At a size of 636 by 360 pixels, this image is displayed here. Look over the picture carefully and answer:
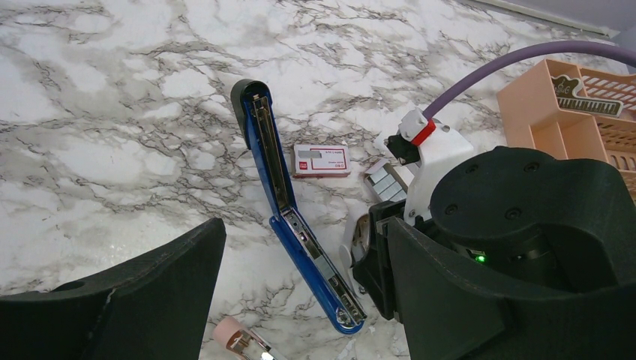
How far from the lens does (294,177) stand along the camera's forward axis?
382 millimetres

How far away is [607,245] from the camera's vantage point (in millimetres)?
112

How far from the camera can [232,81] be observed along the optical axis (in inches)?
15.68

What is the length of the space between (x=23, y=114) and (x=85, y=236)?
14.1 cm

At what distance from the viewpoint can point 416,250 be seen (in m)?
0.106

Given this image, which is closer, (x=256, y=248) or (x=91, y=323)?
(x=91, y=323)

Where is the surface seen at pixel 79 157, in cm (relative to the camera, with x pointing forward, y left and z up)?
(32.4, 24.4, 2.7)

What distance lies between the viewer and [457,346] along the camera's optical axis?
7.6cm

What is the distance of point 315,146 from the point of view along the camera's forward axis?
1.268ft

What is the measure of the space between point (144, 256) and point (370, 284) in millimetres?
249

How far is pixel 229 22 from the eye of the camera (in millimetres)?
423

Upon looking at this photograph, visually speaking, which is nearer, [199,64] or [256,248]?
[256,248]

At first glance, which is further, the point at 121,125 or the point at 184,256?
the point at 121,125

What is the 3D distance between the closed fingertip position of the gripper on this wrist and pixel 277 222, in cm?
20.8

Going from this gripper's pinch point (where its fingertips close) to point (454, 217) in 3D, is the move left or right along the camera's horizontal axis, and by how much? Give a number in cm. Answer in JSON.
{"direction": "right", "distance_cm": 6.8}

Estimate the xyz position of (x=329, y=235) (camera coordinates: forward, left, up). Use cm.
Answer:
(37.5, -1.0, -6.0)

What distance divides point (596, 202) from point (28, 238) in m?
0.408

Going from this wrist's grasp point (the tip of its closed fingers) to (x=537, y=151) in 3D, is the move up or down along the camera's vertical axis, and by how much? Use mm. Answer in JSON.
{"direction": "up", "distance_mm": 33}

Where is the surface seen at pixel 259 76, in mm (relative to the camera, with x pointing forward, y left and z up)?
(411, 79, 137)

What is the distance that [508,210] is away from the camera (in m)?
0.133

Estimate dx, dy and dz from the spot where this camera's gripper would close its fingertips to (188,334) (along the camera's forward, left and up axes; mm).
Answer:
(-42, 37, -31)

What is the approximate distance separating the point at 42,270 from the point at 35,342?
12.40 inches

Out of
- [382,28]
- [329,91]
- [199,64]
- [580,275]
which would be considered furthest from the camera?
[382,28]

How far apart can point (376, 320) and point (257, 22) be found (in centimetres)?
40.6

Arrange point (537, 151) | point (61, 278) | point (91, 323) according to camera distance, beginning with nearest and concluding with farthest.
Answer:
point (91, 323) < point (537, 151) < point (61, 278)

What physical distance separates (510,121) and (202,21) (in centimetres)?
46.7

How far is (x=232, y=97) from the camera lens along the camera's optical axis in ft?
0.870
